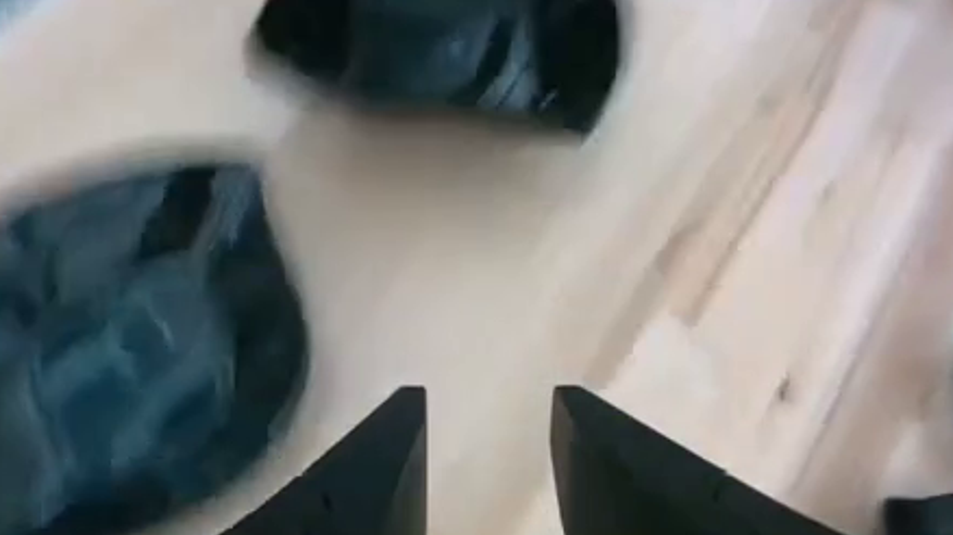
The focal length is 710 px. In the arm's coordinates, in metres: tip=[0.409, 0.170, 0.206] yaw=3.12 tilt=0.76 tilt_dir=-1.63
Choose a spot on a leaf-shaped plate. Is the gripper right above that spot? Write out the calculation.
Leaf-shaped plate: pixel (88, 346)
Going straight down, the gripper lands at: (462, 486)
Gap right in the image: about -0.082 m
Gap up in the image: about 0.024 m
Image right, in the arm's axes = (cos(yaw), sin(yaw)) = (cos(3.12), sin(3.12)) = (-1.000, 0.022)
Image up, in the arm's axes = (-sin(yaw), cos(yaw)) = (-0.022, -1.000)
Move = gap right * image right + gap up * image up = -0.082 * (-1.000, 0.022) + 0.024 * (-0.022, -1.000) = (0.081, -0.026) m
Goal = tip + move = (0.409, 0.170) + (0.081, -0.026) = (0.490, 0.144) m
Distance to move = sqrt(0.081^2 + (-0.026)^2) = 0.085 m
Lined up (within 0.02 m)? 0.085 >= 0.02, so no
